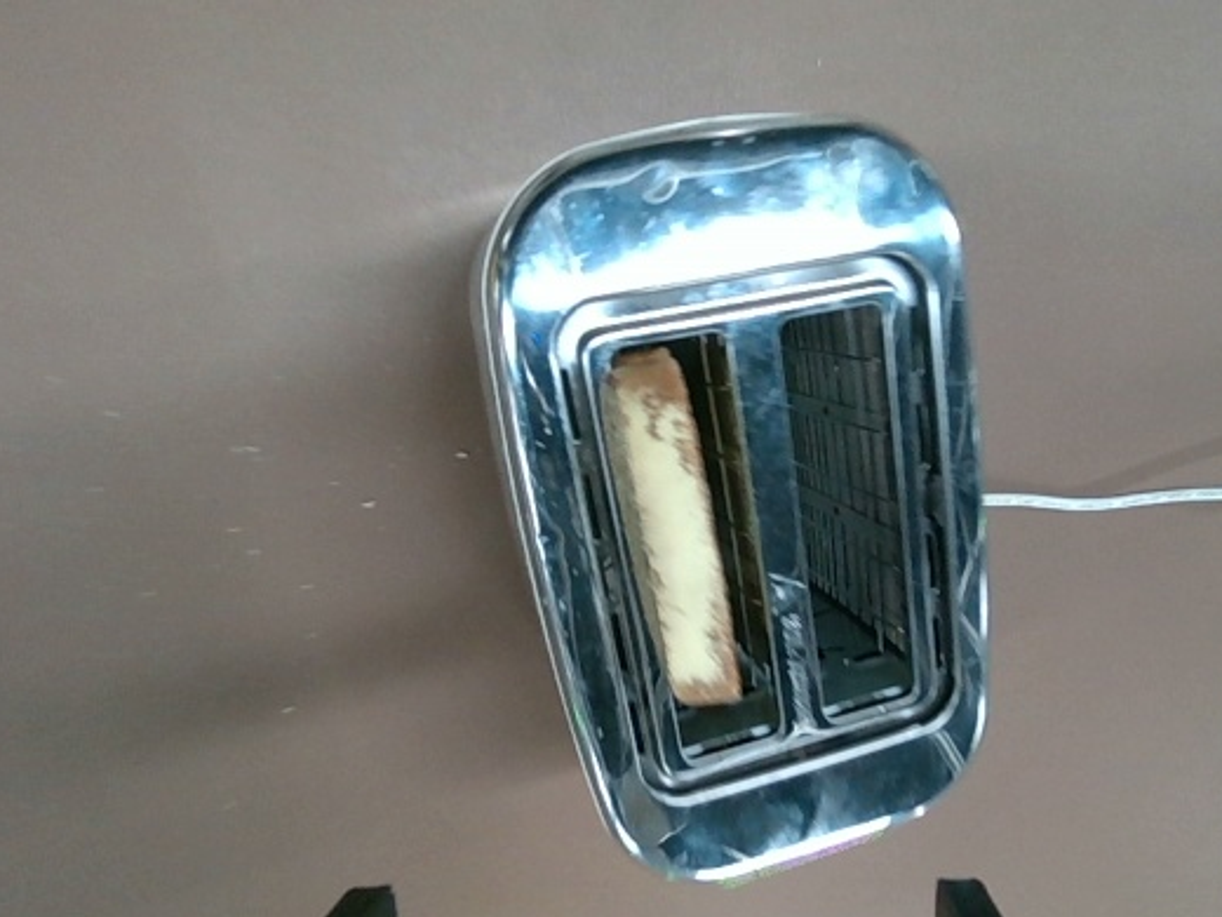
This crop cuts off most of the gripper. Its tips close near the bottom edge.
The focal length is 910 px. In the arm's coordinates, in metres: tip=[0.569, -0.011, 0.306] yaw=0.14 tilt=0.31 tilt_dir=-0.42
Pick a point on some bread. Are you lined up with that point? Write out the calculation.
Bread: at (647, 412)
Spot straight below the gripper: (578, 646)
Offset right in the picture: about 0.026 m
Offset up in the picture: about 0.071 m
Picture right, in the arm's axes = (cos(yaw), sin(yaw)) = (cos(0.14), sin(0.14)) = (0.990, 0.140)
Picture up, in the arm's axes = (-sin(yaw), cos(yaw)) = (-0.140, 0.990)
Move = offset right * picture right + offset up * picture up = 0.026 * (0.990, 0.140) + 0.071 * (-0.140, 0.990) = (0.016, 0.074) m
New position = tip + move = (0.569, -0.011) + (0.016, 0.074) = (0.585, 0.063) m
Distance to move = sqrt(0.016^2 + 0.074^2) = 0.076 m
Lined up (within 0.02 m)? 0.076 >= 0.02, so no
